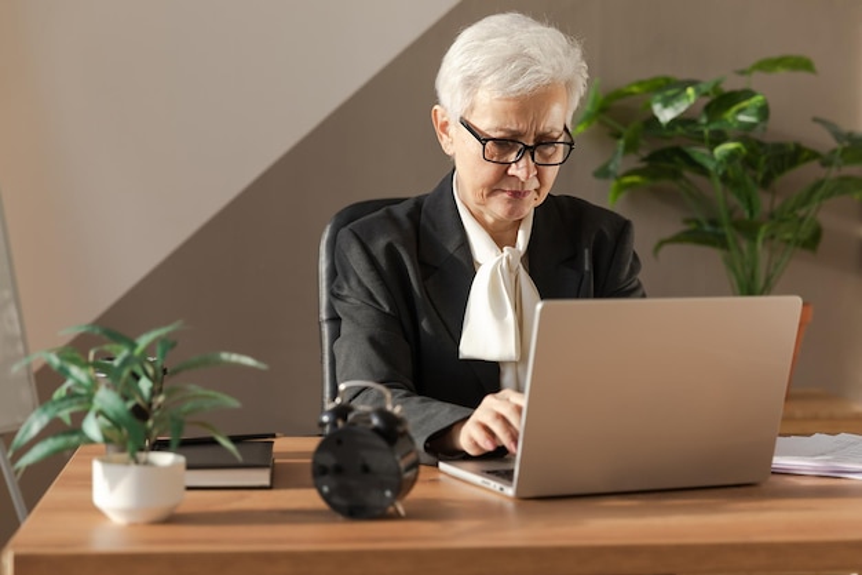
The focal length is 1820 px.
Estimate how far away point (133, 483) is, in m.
1.928
